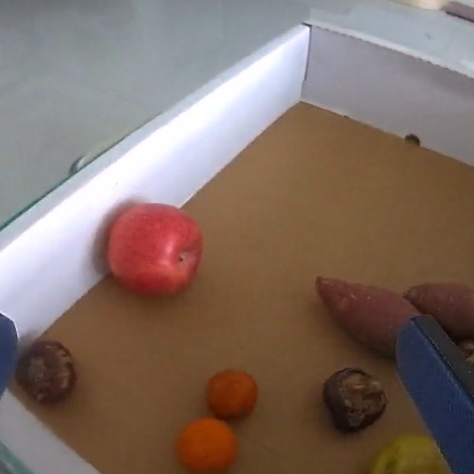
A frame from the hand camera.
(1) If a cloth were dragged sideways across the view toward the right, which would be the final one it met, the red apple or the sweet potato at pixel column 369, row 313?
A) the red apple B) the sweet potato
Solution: B)
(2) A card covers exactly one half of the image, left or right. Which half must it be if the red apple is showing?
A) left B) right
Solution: B)
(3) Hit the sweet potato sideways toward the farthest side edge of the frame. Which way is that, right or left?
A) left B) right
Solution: A)
